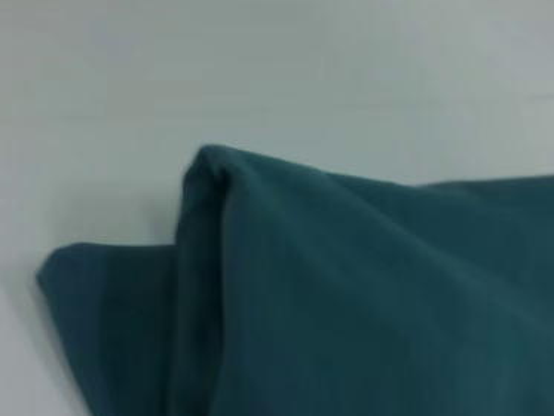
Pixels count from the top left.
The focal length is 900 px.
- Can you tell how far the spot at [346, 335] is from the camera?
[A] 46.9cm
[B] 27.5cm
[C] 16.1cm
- [B]
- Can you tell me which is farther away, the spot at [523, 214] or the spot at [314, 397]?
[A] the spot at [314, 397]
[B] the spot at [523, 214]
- [B]
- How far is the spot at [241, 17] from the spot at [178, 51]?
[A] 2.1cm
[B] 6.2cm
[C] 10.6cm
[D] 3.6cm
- [B]
